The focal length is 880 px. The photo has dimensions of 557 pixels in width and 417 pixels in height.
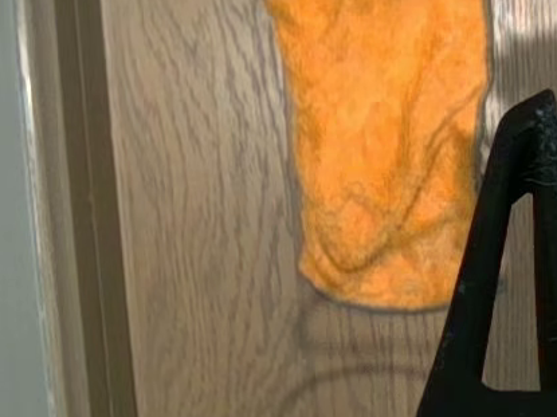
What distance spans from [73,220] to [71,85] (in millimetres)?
82

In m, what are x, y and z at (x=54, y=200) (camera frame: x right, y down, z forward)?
(-0.126, -0.006, 0.560)

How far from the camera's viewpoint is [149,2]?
595 mm

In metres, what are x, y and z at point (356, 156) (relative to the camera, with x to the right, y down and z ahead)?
(0.050, -0.033, 0.561)

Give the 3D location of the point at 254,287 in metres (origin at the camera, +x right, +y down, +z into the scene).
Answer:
(-0.013, 0.053, 0.609)

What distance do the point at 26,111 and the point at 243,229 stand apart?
150mm

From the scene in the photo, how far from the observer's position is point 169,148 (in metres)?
0.61

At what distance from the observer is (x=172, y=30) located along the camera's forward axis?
59.5 centimetres

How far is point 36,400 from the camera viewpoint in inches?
22.01

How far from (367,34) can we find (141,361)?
27.0 centimetres

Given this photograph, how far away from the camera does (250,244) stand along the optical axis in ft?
1.99

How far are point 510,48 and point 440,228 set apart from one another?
125 mm

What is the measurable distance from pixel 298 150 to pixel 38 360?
0.19 m

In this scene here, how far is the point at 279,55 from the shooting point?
1.903 ft

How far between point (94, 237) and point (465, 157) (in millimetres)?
237

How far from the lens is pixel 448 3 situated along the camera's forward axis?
21.42 inches

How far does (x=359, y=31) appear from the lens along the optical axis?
544 mm

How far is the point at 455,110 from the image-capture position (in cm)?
55.0
